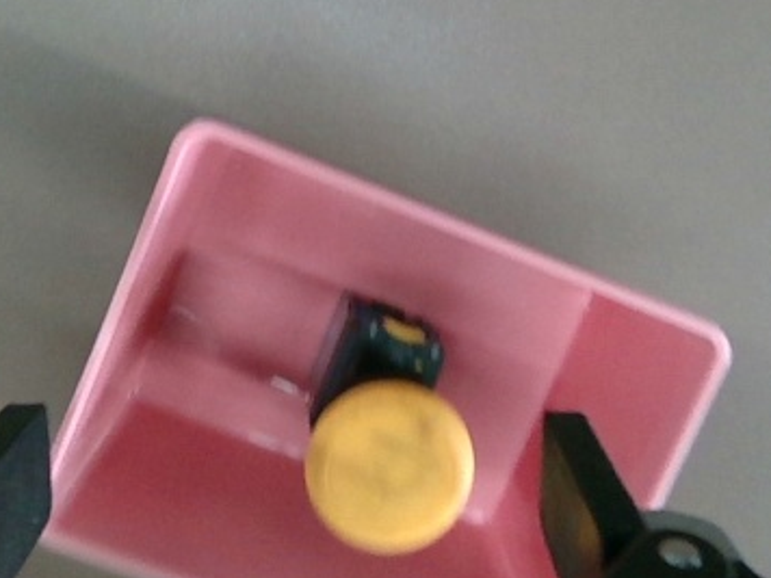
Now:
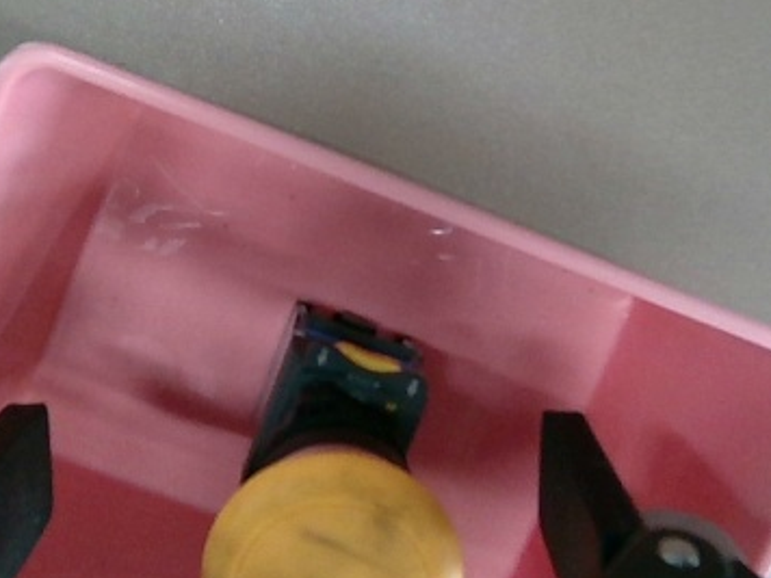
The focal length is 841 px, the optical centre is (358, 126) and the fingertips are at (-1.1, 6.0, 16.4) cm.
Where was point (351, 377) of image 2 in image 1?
[392, 346]
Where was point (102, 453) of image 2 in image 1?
[197, 406]
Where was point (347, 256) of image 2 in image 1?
[381, 260]
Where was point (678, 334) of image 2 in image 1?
[621, 318]
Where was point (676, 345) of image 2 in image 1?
[621, 325]
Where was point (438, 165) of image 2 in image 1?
[450, 193]
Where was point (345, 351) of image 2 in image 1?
[388, 328]
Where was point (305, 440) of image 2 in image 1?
[368, 381]
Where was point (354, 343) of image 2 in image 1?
[395, 321]
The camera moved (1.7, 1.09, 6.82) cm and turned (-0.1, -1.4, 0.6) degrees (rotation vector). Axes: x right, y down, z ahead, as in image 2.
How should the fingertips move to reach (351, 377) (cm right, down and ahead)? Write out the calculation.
In image 1: (392, 346)
Lens distortion: small
Without the rotation = (392, 346) rotated by (0.1, 1.4, -0.6) degrees = (415, 344)
Disparity in x = 415 - 351 = 64 px
Pixels from centre = 415 - 358 = 57 px
Depth = (focal length * move right - pixels from centre * move ahead) / disparity = (841 * 1.7 - 57 * 6.82) / 64 = (1429.7 - 388.74) / 64 = 1040.96 / 64 = 16.3 cm
Right of the camera = (x - centre x) * depth / focal length = (351 - 358) * 16.3 / 841 = -0.1 cm
Down from the camera = (y - centre y) * depth / focal length = (377 - 126) * 16.3 / 841 = 4.9 cm
From the fingertips = (right, down, depth) - fingertips = (-0.1, 4.9, 16.3) - (-1.1, 6.0, 16.4) = (1.0, -1.1, -0.1) cm
Between the fingers? maybe
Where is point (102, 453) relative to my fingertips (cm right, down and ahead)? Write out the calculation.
In image 1: (197, 406)
Lens distortion: small
Without the rotation = (197, 406) rotated by (0.1, 1.4, -0.6) degrees = (221, 405)
Disparity in x = 221 - 102 = 119 px
Pixels from centre = 221 - 358 = -137 px
Depth = (focal length * move right - pixels from centre * move ahead) / disparity = (841 * 1.7 - (-137) * 6.82) / 119 = (1429.7 - (-934.34)) / 119 = 2364.04 / 119 = 19.9 cm
Right of the camera = (x - centre x) * depth / focal length = (102 - 358) * 19.9 / 841 = -6.1 cm
Down from the camera = (y - centre y) * depth / focal length = (453 - 126) * 19.9 / 841 = 7.7 cm
From the fingertips = (right, down, depth) - fingertips = (-6.1, 7.7, 19.9) - (-1.1, 6.0, 16.4) = (-5.0, 1.7, 3.5) cm
Between the fingers? no
